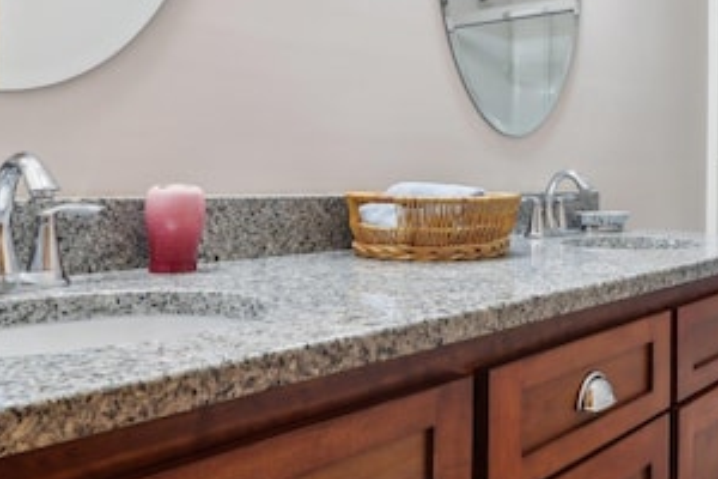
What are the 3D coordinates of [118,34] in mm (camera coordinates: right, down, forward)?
(-307, -271, 1042)

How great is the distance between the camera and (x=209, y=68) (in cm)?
113

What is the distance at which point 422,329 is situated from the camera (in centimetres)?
62

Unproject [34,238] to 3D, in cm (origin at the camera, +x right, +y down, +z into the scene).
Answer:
(-36, 0, 92)

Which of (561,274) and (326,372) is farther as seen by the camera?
(561,274)

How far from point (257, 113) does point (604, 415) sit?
67cm

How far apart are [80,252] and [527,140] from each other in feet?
3.42

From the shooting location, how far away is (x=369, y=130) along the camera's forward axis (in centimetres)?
134

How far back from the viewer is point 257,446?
53cm

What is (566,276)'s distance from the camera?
887 mm

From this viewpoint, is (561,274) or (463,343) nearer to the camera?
(463,343)

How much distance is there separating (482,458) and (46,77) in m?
0.70

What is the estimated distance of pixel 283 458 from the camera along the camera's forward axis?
1.77 feet

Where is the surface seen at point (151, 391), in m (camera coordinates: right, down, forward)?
(-0.11, 0.09, 0.46)

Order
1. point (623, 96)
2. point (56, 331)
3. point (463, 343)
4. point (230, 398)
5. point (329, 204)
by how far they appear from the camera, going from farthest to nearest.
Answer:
point (623, 96) → point (329, 204) → point (56, 331) → point (463, 343) → point (230, 398)

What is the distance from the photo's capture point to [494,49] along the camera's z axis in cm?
159

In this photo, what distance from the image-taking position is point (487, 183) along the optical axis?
5.20 ft

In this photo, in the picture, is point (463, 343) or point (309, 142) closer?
point (463, 343)

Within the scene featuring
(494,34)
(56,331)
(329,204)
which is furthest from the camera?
(494,34)

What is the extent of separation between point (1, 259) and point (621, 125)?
63.6 inches

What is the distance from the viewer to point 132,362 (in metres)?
0.50

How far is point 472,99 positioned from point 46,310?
3.18 feet

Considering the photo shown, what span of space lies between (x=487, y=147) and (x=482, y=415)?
38.2 inches
